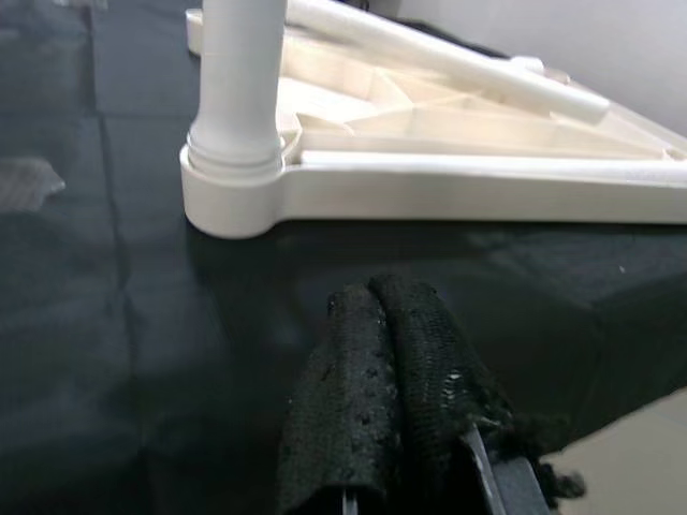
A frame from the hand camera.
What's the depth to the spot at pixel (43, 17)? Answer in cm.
45.7
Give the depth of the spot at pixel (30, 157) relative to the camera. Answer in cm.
26.5
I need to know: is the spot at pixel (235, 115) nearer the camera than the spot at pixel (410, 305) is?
no
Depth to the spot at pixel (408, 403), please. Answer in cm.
6.0
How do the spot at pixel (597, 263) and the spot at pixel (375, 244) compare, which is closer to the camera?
spot at pixel (375, 244)
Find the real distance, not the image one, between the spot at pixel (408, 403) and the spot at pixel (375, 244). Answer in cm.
20.5
